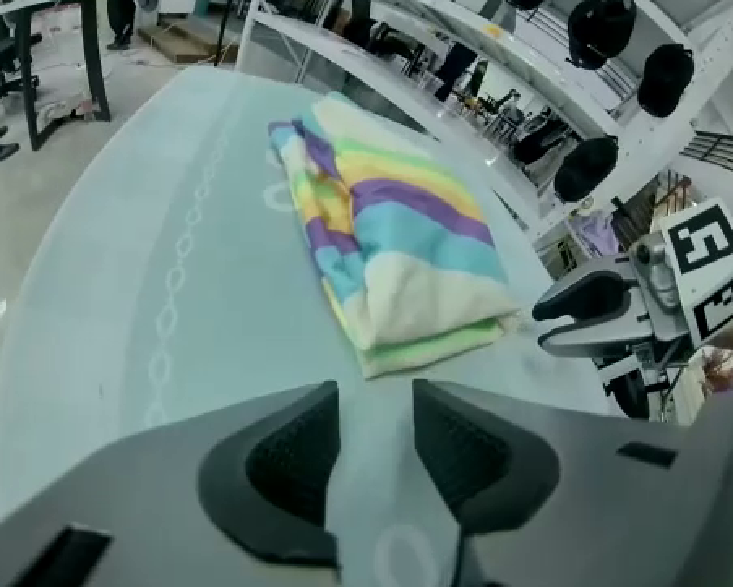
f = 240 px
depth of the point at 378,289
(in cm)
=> 14.7 cm
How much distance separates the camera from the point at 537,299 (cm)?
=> 31.4 cm
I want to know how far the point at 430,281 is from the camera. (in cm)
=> 16.3 cm
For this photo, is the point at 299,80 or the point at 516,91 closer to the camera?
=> the point at 299,80
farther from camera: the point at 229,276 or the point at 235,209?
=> the point at 235,209
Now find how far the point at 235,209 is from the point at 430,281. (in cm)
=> 15.5 cm
